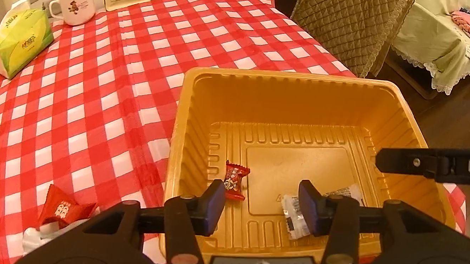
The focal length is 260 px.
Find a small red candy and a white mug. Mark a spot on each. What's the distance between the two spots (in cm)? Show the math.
Small red candy: at (235, 172), depth ≈ 26.4 cm
White mug: at (75, 0), depth ≈ 40.6 cm
Offset in the image plane ≈ 47.3 cm
Depth offset = 40.6 - 26.4 = 14.2 cm
Total distance = √(offset in the image plane² + depth offset²) = √(47.3² + 14.2²) = 49.4 cm
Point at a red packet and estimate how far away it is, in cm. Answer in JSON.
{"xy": [60, 209], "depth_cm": 19.4}
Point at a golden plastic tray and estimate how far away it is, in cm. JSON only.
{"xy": [294, 128], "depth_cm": 33.9}
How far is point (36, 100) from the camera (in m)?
0.304
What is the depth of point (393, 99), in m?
0.319
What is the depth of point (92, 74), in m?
0.358
